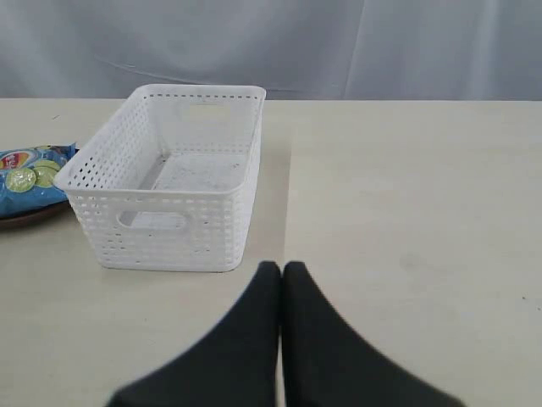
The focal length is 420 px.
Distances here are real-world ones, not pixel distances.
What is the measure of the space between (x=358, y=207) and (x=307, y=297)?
355 mm

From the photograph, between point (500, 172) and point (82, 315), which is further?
point (500, 172)

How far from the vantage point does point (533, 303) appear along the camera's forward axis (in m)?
0.333

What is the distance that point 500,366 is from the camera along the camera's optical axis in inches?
11.41

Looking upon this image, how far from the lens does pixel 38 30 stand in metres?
0.919

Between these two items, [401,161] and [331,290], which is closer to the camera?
[331,290]

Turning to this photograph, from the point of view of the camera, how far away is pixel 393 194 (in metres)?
0.456

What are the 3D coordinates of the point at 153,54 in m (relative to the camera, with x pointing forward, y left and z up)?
(0.961, 0.266, 0.304)

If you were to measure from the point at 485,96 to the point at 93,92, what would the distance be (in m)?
0.913

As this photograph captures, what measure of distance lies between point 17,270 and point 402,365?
0.329 metres

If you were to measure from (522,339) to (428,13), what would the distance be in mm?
749

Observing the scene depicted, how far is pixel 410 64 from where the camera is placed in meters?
0.945

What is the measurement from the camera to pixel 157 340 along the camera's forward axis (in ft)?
1.017

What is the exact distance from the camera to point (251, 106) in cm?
48.3

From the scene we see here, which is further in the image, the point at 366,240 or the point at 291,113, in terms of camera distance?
the point at 291,113

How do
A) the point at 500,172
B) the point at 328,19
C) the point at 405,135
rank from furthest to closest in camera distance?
the point at 328,19 → the point at 405,135 → the point at 500,172

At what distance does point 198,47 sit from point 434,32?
51.4 centimetres

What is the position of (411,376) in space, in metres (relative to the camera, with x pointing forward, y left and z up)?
(0.064, -0.022, -0.029)

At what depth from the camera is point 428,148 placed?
0.537 meters

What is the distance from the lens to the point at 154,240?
1.109ft

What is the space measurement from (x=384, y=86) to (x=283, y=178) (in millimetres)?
607

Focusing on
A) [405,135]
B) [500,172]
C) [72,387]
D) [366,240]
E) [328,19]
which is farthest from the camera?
[328,19]

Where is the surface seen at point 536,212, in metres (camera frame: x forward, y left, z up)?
(0.427, -0.270, -0.025)
